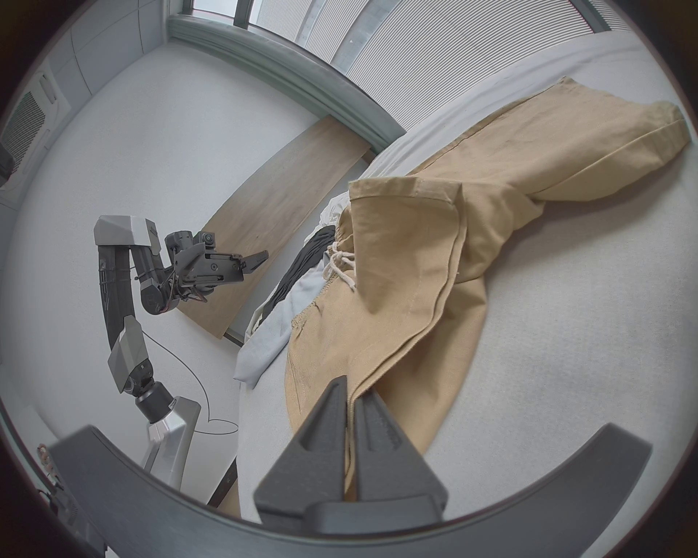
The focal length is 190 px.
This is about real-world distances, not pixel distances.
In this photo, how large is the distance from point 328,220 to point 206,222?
714mm

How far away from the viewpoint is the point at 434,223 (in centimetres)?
9.9

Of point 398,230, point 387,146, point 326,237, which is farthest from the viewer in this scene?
point 387,146

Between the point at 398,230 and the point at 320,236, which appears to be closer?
the point at 398,230

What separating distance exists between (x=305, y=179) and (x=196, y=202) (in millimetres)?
606

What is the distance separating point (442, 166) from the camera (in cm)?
22.8

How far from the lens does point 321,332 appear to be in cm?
21.7

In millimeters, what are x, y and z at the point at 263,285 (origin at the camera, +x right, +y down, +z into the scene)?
(-428, 28, 899)

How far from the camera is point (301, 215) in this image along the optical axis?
37.69 inches

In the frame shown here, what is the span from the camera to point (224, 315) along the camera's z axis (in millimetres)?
780

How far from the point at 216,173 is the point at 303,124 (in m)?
0.666

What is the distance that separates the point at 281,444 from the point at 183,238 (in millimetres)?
362

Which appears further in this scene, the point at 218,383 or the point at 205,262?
the point at 218,383

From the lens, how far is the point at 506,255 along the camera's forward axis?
0.324 feet

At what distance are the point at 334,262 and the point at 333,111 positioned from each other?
1308mm

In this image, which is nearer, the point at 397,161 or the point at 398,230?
the point at 398,230

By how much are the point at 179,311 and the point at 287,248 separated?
642 mm

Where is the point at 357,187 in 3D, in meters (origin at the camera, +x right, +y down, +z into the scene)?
(0.006, -0.057, 0.110)

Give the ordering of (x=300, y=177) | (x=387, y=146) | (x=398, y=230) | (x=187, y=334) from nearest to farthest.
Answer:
(x=398, y=230) → (x=187, y=334) → (x=300, y=177) → (x=387, y=146)

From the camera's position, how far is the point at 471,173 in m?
0.155

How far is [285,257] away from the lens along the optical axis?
0.949 metres

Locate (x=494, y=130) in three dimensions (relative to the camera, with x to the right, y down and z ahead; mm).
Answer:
(191, -194, 163)

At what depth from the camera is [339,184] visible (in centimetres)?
109.8
